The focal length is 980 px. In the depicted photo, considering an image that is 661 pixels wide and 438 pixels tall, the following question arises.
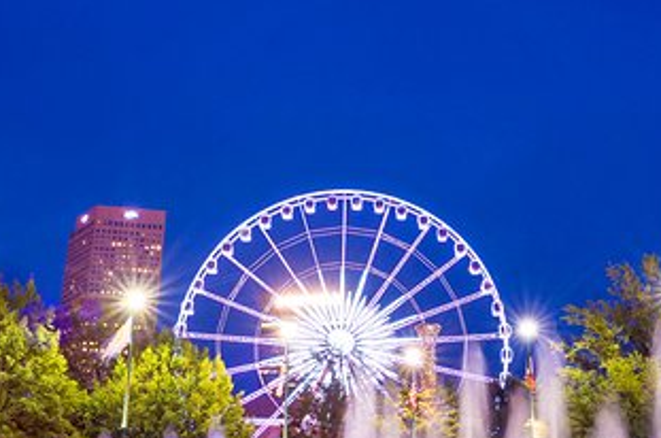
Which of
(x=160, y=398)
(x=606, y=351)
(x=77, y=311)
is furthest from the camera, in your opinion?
(x=77, y=311)

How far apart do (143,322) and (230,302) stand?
10.1 meters

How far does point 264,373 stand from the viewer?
45.9 metres

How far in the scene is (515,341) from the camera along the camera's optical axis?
48.4 metres

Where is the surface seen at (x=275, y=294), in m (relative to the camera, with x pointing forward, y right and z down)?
(46.09, -2.57, 3.59)

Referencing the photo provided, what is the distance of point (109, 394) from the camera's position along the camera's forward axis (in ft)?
141

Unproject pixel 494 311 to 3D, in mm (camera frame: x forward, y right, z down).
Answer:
(47633, 8051, 4578)

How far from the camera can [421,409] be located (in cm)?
4371

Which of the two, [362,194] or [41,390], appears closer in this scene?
[41,390]

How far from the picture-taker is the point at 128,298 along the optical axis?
39.6 meters

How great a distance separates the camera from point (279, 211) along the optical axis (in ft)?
156

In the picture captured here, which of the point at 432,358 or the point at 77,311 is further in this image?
the point at 77,311

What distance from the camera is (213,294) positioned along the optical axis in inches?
1830

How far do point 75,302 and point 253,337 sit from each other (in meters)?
22.5

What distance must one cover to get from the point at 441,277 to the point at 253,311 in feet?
30.1

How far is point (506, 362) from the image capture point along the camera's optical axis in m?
46.1

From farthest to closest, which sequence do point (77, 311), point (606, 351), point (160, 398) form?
point (77, 311), point (160, 398), point (606, 351)

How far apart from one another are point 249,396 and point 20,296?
1201 centimetres

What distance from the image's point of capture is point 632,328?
119 feet

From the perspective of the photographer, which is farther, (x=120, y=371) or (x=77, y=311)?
(x=77, y=311)

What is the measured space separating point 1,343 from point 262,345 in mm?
12271

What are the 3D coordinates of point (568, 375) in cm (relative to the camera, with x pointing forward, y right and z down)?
(3599, 888, 585)

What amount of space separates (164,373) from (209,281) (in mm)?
4800
